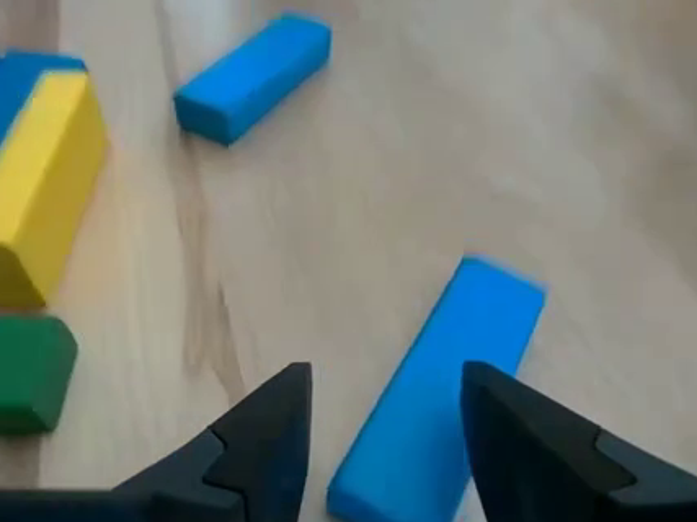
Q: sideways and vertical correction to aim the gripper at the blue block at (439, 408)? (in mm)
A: Right 12 millimeters, then down 12 millimeters.
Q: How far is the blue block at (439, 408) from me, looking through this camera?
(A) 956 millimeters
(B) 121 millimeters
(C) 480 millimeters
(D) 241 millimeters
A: B
